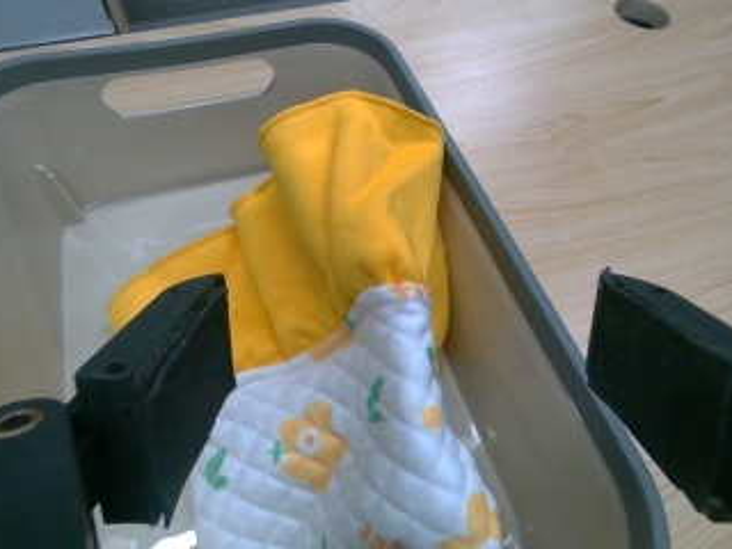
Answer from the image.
Query: Could you estimate how far the quilted flowered cloth at pixel (x=344, y=456) is from the camera?
Result: 6.6 in
Query: Which is at less depth: the yellow cloth at pixel (x=351, y=216) or pixel (x=712, y=40)?
Result: the yellow cloth at pixel (x=351, y=216)
Query: How far back from the lens is pixel (x=396, y=170)?
Result: 6.9 in
Query: In terms of depth, which comes first from the camera: pixel (x=81, y=406) or pixel (x=575, y=255)?
Result: pixel (x=81, y=406)
Query: If I'm looking through this camera, how far away is pixel (x=213, y=360)?
Result: 3.5 in
Query: Pixel (x=268, y=40) — depth?
Result: 9.5 in
